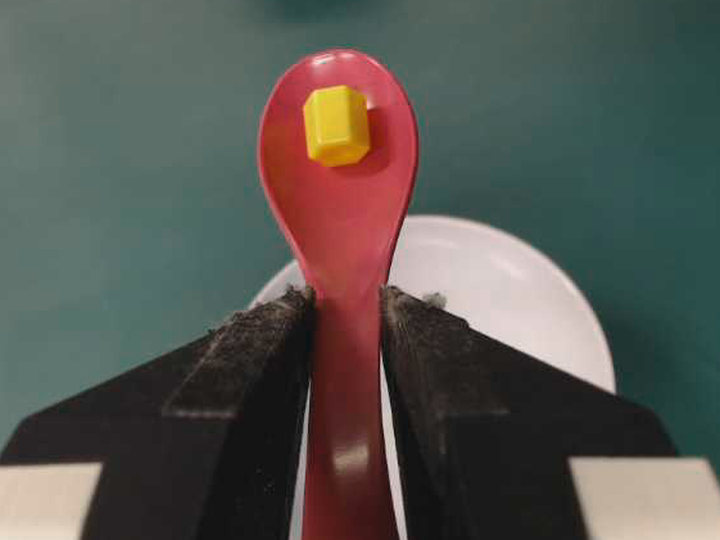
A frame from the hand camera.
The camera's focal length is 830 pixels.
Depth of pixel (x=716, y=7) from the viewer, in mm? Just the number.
470

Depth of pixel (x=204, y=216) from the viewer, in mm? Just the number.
461

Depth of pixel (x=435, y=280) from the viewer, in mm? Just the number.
377

